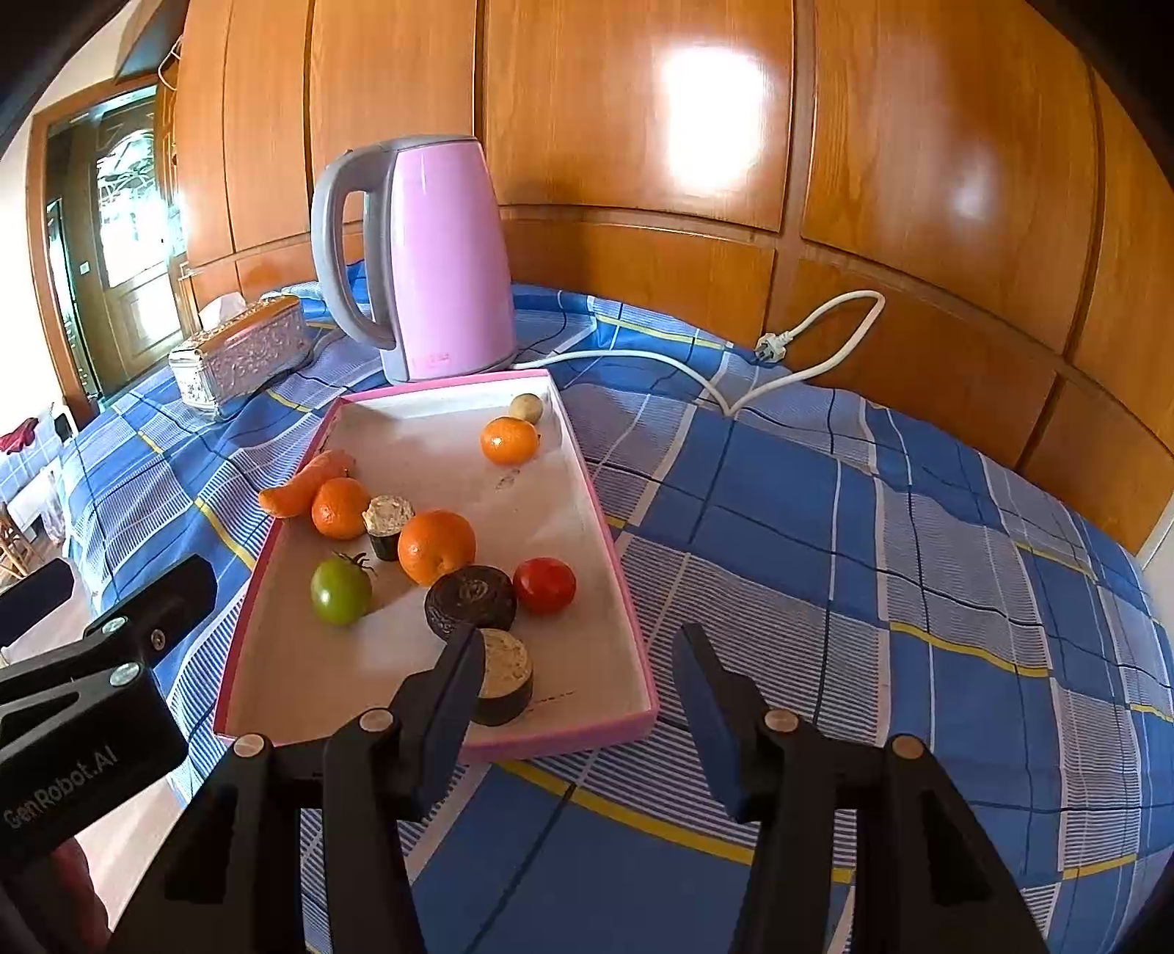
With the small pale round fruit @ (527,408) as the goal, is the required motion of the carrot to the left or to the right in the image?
Right

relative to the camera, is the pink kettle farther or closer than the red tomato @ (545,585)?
Farther

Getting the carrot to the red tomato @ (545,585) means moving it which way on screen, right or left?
Right

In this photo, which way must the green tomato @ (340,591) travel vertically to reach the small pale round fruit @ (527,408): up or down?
Up

